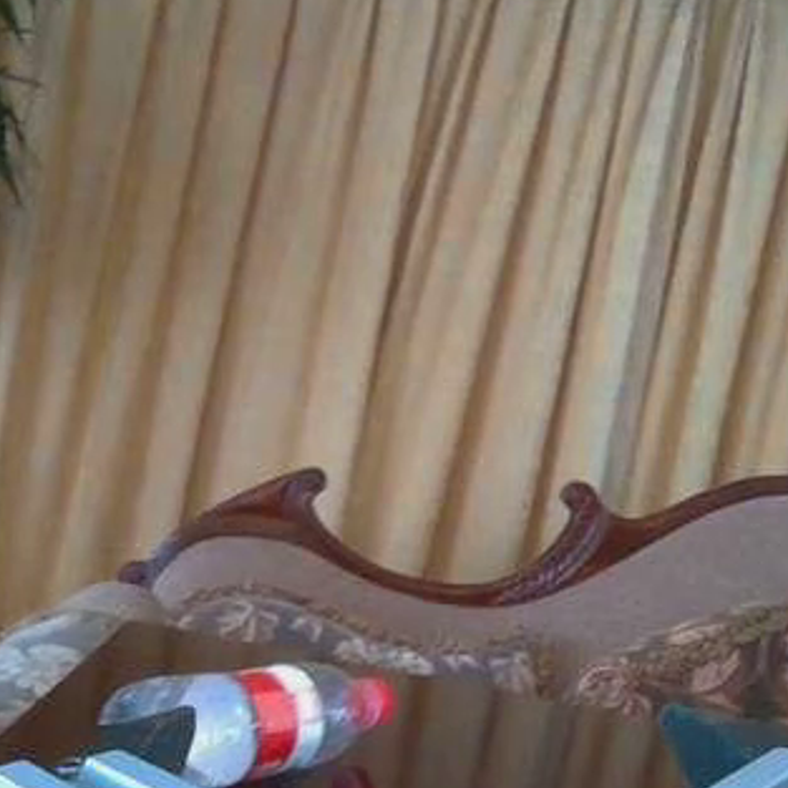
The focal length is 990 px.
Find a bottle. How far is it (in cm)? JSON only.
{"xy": [285, 716], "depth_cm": 55.4}
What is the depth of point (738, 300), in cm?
255.9
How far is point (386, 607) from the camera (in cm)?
196.3
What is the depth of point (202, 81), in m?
2.464
